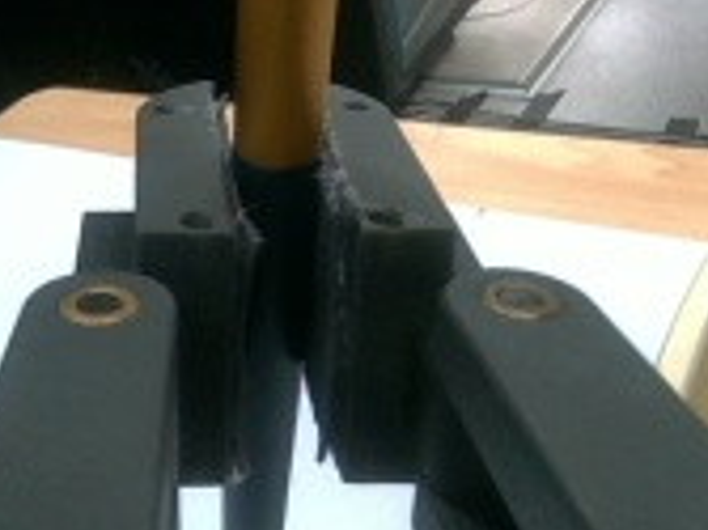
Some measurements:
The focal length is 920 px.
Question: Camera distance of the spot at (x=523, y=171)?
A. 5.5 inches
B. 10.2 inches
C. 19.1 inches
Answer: C.

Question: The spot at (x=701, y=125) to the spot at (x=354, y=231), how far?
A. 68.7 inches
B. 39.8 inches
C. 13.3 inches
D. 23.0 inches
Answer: A.

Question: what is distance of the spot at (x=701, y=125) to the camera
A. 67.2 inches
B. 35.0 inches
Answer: A.

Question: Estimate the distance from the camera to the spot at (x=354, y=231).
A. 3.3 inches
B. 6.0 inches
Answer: A.

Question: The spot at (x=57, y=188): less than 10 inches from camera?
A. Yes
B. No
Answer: B.

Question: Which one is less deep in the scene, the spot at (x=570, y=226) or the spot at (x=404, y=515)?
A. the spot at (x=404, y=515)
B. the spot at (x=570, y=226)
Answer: A.

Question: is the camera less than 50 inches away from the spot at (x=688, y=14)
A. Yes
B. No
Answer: B.

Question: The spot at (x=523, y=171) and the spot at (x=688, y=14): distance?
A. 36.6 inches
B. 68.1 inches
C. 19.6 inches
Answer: B.

